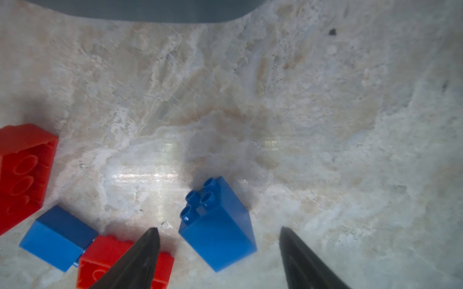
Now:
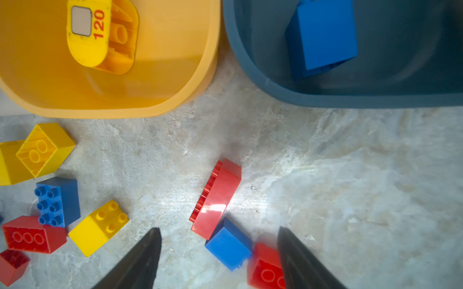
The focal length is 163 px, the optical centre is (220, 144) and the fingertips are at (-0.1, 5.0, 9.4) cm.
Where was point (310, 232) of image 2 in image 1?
[167, 218]
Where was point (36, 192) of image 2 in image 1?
out of view
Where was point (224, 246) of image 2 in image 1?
[44, 243]
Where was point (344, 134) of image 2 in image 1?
[189, 90]
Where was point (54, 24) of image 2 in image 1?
out of view
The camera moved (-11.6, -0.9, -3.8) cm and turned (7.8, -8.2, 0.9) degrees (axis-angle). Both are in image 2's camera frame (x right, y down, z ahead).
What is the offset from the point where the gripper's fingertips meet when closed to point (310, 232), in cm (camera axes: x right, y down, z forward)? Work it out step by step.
In image 1: (167, 218)
Lens distortion: small
Corrected for the turn = (167, 218) rotated by (-7.8, 8.2, -0.9) degrees = (190, 244)
Parallax in x = 190 − 310 = -120 px
Pixels from centre = 190 − 220 = -30 px
Depth = (focal length × move right − pixels from centre × move ahead) / parallax = (163 × (-11.6) − (-30) × (-3.8)) / (-120) = (-1890.8 − 114) / (-120) = -2004.8 / (-120) = 16.7 cm
Right of the camera ≈ 9.4 cm
Down from the camera ≈ 8.5 cm
Offset = (right, down, depth) − fingertips = (9.4, 8.5, 16.7) − (-0.1, 5.0, 9.4) = (9.5, 3.5, 7.3) cm
Between the fingers? no
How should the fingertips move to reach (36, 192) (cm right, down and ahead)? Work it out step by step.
In image 1: out of view, so can't triangulate
Depth ≈ 18.0 cm
Right of the camera ≈ -20.4 cm
Down from the camera ≈ 5.0 cm
Offset = (right, down, depth) − fingertips = (-20.4, 5.0, 18.0) − (-0.1, 5.0, 9.4) = (-20.3, 0.0, 8.6) cm
Between the fingers? no
